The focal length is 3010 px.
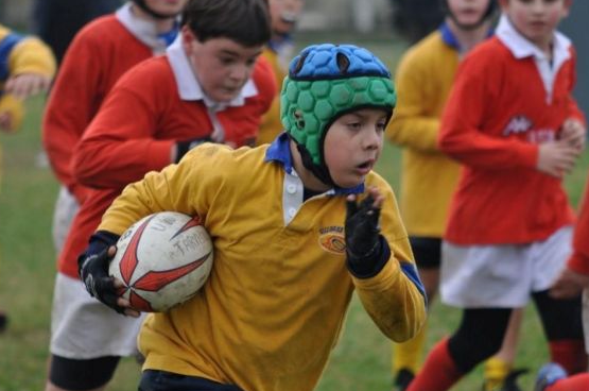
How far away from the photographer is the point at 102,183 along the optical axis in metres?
10.5

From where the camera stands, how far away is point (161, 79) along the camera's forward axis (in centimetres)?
1060

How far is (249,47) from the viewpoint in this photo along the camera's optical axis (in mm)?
10423

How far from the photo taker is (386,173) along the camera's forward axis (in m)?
27.5

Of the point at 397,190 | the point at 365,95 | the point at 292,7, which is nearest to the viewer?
the point at 365,95

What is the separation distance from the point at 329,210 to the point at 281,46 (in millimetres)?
6427

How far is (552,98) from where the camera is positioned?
1235 cm

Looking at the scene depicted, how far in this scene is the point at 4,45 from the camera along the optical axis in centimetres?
1471

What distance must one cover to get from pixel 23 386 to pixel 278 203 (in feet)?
19.9

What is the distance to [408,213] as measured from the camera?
14421 millimetres

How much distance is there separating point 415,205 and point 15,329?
348 cm

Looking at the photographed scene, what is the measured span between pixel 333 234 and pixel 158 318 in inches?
32.1

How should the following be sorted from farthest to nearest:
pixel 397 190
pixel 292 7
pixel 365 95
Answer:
pixel 397 190, pixel 292 7, pixel 365 95

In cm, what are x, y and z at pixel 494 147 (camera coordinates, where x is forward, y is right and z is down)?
(1198, 79, -19)

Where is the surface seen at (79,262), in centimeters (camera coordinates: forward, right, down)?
(888, -64, 20)

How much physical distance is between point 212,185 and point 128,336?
2.46 meters

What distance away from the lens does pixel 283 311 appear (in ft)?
28.3

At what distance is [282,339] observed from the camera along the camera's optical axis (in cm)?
868

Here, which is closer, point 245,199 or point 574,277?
point 245,199

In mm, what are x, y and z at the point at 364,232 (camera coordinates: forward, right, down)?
(7749, 180, 94)

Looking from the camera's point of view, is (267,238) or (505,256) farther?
(505,256)

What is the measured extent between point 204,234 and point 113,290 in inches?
12.4

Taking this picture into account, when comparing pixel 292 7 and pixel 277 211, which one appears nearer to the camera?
pixel 277 211
